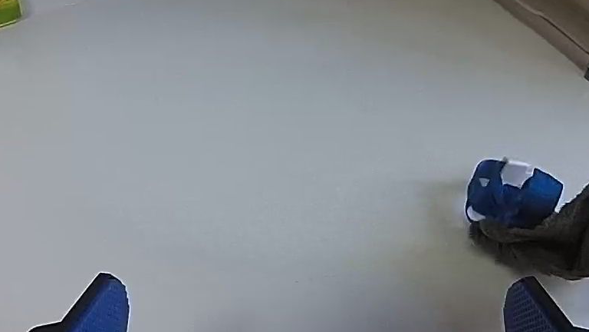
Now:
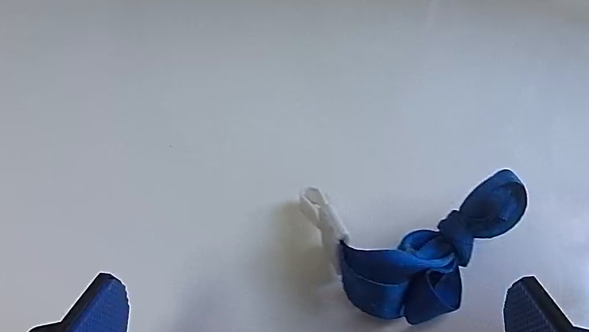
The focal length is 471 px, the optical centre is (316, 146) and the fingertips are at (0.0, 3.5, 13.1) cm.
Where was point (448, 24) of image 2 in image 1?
[580, 119]
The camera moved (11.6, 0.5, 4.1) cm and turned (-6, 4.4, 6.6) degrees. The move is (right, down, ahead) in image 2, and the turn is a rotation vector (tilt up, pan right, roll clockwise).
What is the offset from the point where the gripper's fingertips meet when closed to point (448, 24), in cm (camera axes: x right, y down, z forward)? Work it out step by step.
Match in image 1: (580, 119)
Lens distortion: too large to triangulate
Depth ≈ 29.7 cm
Right of the camera ≈ 8.8 cm
Down from the camera ≈ -8.1 cm
From the fingertips = (right, down, depth) − fingertips = (8.8, -8.1, 29.7) − (0.0, 3.5, 13.1) = (8.8, -11.6, 16.6) cm
Between the fingers? no
